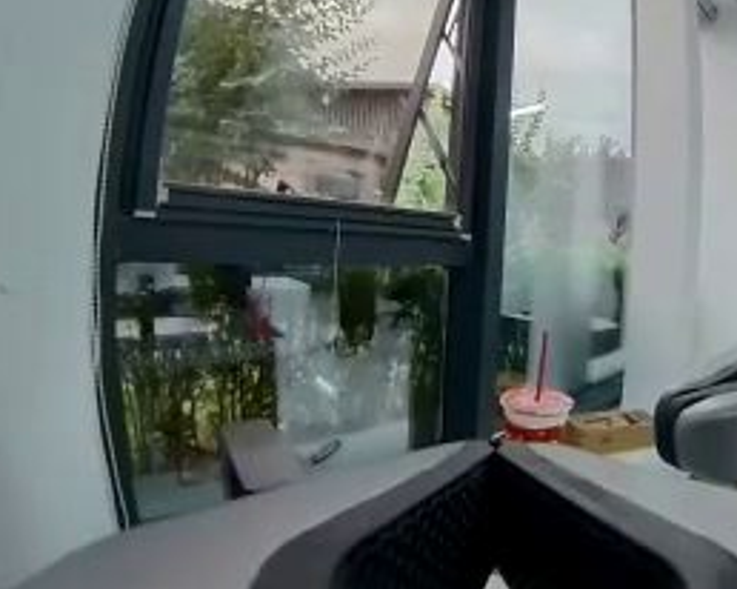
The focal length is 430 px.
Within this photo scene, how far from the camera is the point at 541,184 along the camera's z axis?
4.406 ft

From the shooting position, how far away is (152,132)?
2.057 ft

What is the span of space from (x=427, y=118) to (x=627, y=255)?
1.360 m

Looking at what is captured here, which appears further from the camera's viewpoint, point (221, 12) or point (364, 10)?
point (364, 10)

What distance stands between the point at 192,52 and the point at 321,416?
80.5 centimetres

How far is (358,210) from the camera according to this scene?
83.3 centimetres

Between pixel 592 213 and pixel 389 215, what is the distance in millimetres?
1110

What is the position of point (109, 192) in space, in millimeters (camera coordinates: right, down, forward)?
(-357, -127, 569)

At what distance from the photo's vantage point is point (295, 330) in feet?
3.192

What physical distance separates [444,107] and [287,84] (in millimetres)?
404

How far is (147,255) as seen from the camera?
26.22 inches

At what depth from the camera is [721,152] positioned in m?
1.738

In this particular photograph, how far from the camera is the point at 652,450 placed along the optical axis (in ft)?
3.912

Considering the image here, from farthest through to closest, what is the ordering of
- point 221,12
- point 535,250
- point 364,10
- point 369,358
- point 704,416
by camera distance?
point 535,250, point 369,358, point 364,10, point 221,12, point 704,416

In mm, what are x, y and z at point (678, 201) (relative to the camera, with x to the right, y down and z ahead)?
(1067, -312, 1219)

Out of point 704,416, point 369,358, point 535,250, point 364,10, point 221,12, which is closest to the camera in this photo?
point 704,416

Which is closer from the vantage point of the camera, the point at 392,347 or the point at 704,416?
the point at 704,416

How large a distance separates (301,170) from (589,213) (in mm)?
1230

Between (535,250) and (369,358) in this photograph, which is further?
(535,250)

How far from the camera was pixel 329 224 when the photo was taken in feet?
2.650

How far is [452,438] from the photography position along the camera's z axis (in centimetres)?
111.2

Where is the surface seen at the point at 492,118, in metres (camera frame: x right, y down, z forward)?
(0.280, -0.416, 0.931)

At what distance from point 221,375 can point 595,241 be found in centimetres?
146.6
